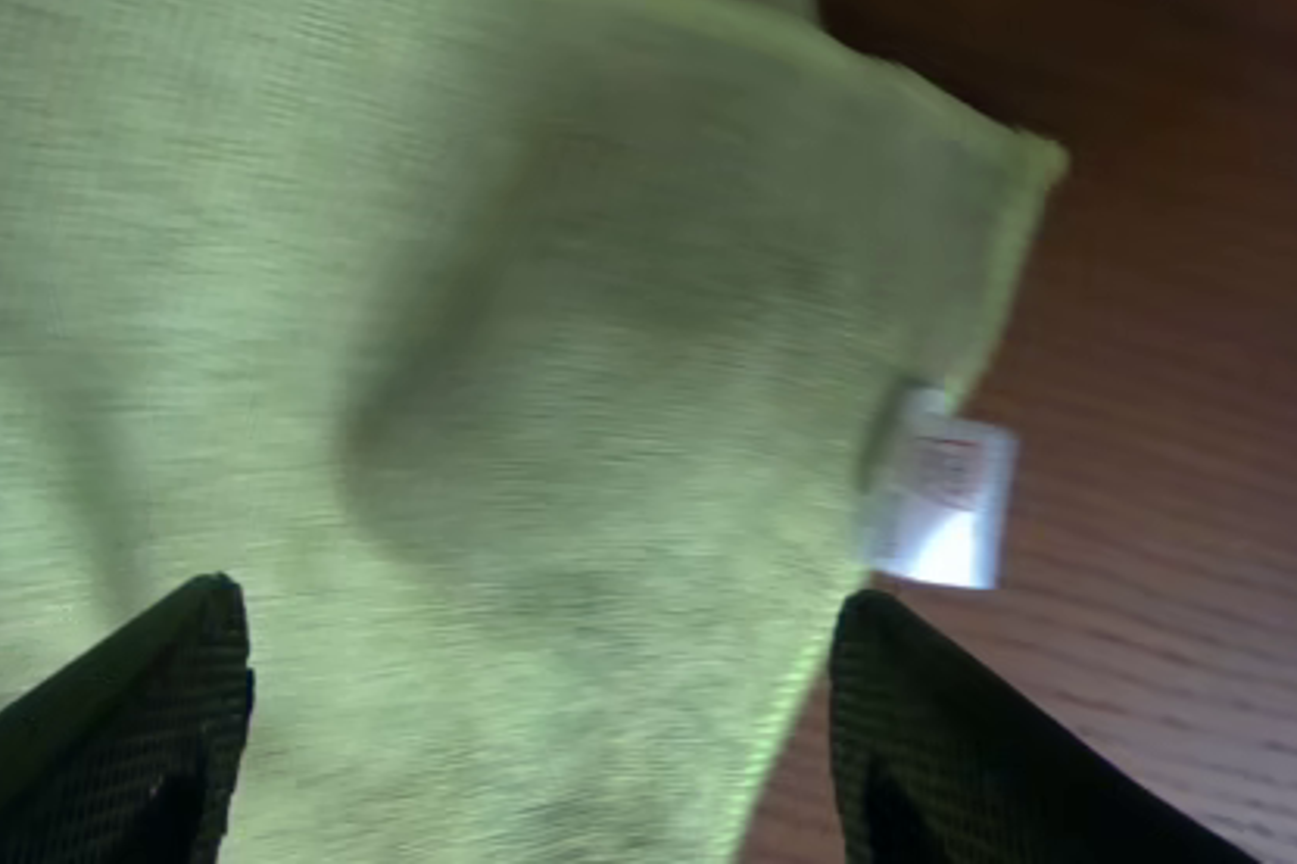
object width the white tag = 0.8 inches
